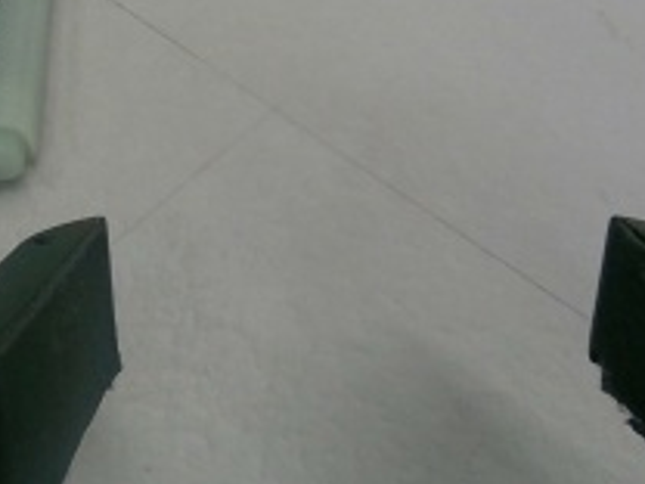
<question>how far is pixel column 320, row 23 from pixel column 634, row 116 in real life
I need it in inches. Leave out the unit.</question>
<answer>3.4</answer>
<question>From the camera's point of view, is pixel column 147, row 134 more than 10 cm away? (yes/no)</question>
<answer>Yes.</answer>
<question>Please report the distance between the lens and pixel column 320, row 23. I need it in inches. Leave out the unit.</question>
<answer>7.4</answer>
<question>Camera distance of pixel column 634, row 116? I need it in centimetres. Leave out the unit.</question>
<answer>17.3</answer>
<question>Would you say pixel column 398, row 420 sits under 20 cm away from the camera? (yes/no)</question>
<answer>Yes.</answer>
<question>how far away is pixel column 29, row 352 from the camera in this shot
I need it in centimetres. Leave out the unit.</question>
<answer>6.9</answer>
